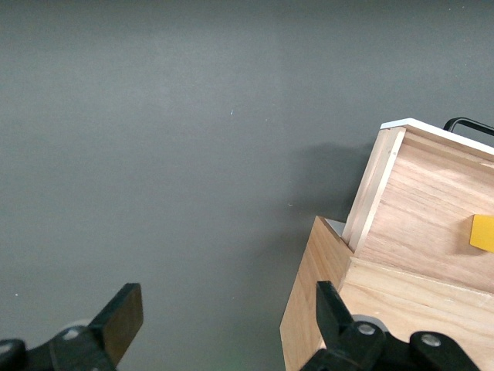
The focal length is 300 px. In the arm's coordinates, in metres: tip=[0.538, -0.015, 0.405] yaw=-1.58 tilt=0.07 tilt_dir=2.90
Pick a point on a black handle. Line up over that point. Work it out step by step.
Black handle: at (465, 121)
Spot straight below the gripper: (247, 186)
Error right in the picture ~ 0.304 m
Error up in the picture ~ 0.108 m
Picture right, in the arm's axes = (cos(yaw), sin(yaw)) = (cos(-1.58), sin(-1.58)) = (-0.009, -1.000)
Picture up, in the arm's axes = (-sin(yaw), cos(yaw)) = (1.000, -0.009)
Move = error right * picture right + error up * picture up = 0.304 * (-0.009, -1.000) + 0.108 * (1.000, -0.009) = (0.105, -0.305) m
Target = tip + move = (0.538, -0.015) + (0.105, -0.305) = (0.643, -0.320) m
Length of the move = sqrt(0.105**2 + (-0.305)**2) = 0.323 m
Lined up before the move (within 0.02 m)? 0.323 >= 0.02, so no
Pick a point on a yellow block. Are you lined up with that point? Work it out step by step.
Yellow block: at (482, 227)
Spot straight below the gripper: (247, 186)
Error right in the picture ~ 0.346 m
Error up in the picture ~ -0.044 m
Picture right, in the arm's axes = (cos(yaw), sin(yaw)) = (cos(-1.58), sin(-1.58)) = (-0.009, -1.000)
Picture up, in the arm's axes = (-sin(yaw), cos(yaw)) = (1.000, -0.009)
Move = error right * picture right + error up * picture up = 0.346 * (-0.009, -1.000) + (-0.044) * (1.000, -0.009) = (-0.047, -0.346) m
Target = tip + move = (0.538, -0.015) + (-0.047, -0.346) = (0.491, -0.361) m
Length of the move = sqrt((-0.047)**2 + (-0.346)**2) = 0.349 m
Lined up (within 0.02 m)? 0.349 >= 0.02, so no
